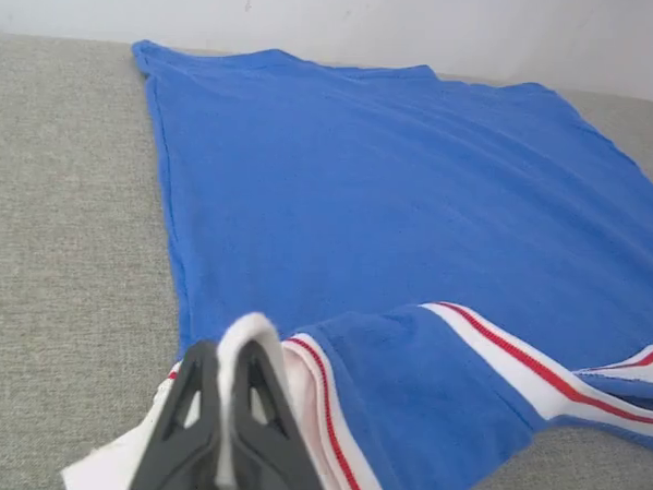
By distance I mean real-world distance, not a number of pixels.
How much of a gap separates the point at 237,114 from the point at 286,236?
0.114 meters

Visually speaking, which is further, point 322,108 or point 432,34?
point 432,34

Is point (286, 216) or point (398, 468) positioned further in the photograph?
point (286, 216)

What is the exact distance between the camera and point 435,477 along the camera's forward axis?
195 mm

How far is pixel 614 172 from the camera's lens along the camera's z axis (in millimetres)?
423

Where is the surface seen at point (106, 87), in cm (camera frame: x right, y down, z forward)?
(-14.3, -10.3, 34.6)

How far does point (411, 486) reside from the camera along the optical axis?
0.190 metres

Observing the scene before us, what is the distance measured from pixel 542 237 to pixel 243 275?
189mm

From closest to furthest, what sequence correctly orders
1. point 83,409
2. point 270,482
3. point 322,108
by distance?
point 270,482
point 83,409
point 322,108

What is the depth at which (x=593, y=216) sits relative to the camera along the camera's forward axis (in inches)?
14.12

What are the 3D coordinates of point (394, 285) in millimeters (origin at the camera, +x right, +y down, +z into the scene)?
(33, 21, 271)

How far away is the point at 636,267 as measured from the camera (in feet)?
1.103

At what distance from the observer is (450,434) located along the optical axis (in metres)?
0.206

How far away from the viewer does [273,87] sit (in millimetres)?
392

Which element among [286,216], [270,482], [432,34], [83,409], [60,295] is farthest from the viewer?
[432,34]

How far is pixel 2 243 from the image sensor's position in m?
0.225

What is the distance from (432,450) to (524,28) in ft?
1.930

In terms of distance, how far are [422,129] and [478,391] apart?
0.223 m

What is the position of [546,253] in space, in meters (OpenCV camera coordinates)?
(0.124, 0.006, 0.325)

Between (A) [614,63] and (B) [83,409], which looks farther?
(A) [614,63]

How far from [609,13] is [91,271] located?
0.675 meters

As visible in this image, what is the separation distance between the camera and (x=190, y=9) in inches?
21.45

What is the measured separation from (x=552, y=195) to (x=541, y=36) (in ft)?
1.275
